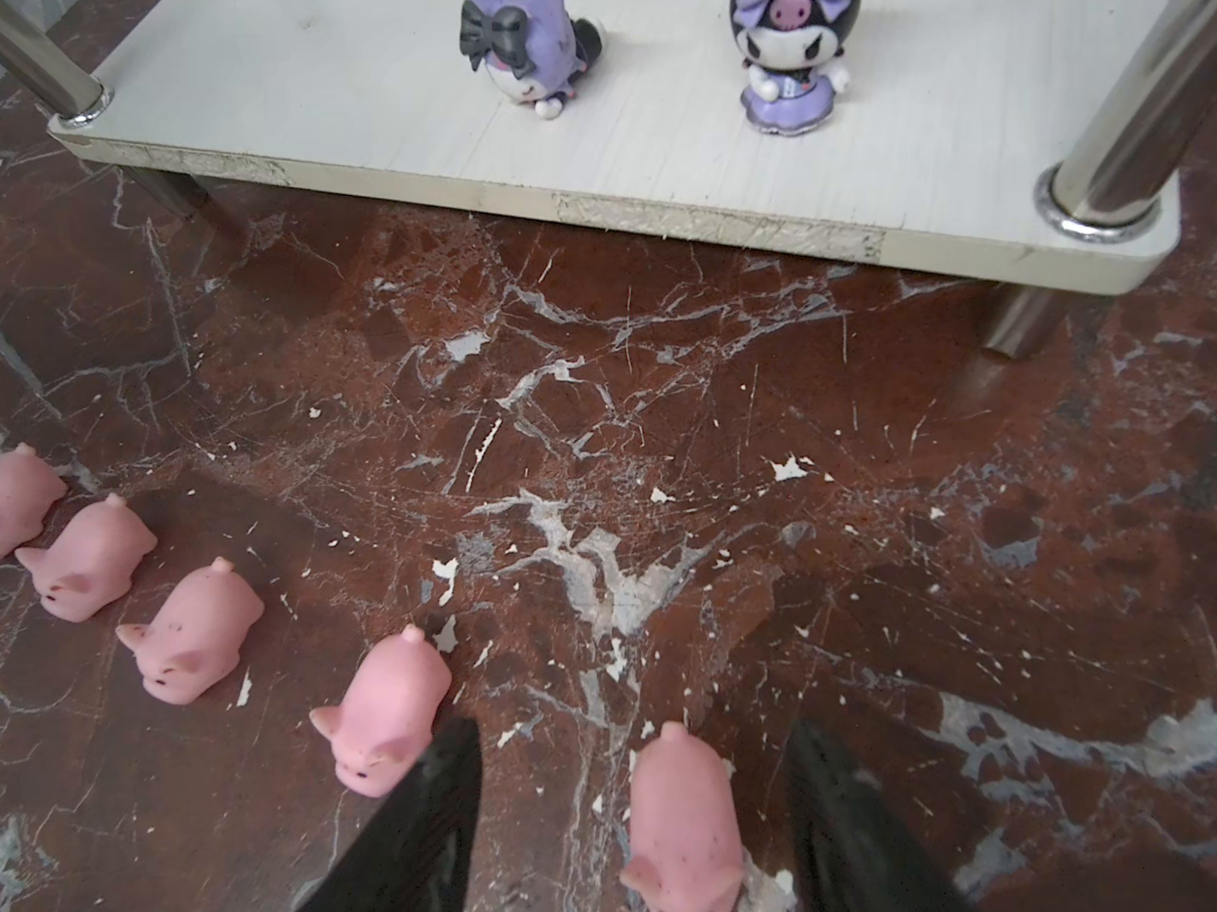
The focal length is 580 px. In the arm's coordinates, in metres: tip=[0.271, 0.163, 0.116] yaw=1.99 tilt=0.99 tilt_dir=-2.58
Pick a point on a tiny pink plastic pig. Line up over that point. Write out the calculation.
Tiny pink plastic pig: at (684, 822)
Spot straight below the gripper: (680, 751)
Gap right in the image ≈ 0.001 m
Gap up in the image ≈ -0.016 m
Image right, in the arm's axes = (cos(yaw), sin(yaw)) = (cos(1.99), sin(1.99)) = (-0.407, 0.913)
Image up, in the arm's axes = (-sin(yaw), cos(yaw)) = (-0.913, -0.407)
Move = gap right * image right + gap up * image up = 0.001 * (-0.407, 0.913) + (-0.016) * (-0.913, -0.407) = (0.014, 0.007) m
Goal = tip + move = (0.271, 0.163) + (0.014, 0.007) = (0.285, 0.170) m
Length of the move = sqrt(0.014^2 + 0.007^2) = 0.016 m
Lined up already (within 0.02 m)? 0.016 < 0.02, so yes
